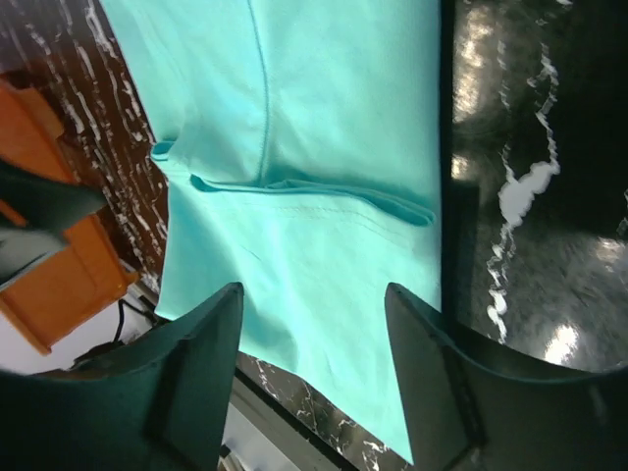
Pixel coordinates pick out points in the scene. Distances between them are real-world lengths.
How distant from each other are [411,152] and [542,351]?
0.335 ft

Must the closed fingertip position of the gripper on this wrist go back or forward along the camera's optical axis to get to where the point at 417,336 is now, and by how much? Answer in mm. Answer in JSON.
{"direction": "back", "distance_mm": 43}

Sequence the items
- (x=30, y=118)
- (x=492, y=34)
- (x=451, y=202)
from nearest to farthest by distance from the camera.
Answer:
(x=492, y=34)
(x=451, y=202)
(x=30, y=118)

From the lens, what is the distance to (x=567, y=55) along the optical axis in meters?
0.11

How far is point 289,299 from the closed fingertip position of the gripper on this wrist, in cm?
11.2

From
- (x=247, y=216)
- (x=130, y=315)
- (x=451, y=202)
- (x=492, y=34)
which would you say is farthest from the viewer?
(x=130, y=315)

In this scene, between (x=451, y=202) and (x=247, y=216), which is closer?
(x=451, y=202)

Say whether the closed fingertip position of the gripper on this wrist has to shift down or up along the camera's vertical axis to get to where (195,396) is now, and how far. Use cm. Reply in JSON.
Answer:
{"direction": "down", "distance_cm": 1.9}

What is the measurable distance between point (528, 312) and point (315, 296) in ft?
0.38

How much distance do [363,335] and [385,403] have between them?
5.0 centimetres

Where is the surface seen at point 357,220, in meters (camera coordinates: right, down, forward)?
(0.018, -0.009, 0.179)

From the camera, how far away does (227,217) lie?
247mm

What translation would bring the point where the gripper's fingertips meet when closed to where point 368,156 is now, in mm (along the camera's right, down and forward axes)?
(23, -55, 14)

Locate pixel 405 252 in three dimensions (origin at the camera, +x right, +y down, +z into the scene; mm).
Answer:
(38, 6, 167)

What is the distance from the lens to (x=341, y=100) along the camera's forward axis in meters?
0.16

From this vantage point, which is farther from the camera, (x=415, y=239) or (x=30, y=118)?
(x=30, y=118)

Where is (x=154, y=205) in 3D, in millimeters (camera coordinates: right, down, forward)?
(-173, -36, 405)

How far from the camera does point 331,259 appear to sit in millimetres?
210

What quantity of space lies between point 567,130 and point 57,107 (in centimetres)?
54.3

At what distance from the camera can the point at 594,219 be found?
0.12 metres

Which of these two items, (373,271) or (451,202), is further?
(373,271)

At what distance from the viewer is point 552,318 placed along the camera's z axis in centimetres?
15.1

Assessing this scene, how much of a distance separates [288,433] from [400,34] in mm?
492

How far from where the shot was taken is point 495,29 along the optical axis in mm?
115

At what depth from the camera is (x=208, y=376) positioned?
103mm

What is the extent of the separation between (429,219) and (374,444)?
0.26 meters

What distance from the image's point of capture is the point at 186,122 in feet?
0.80
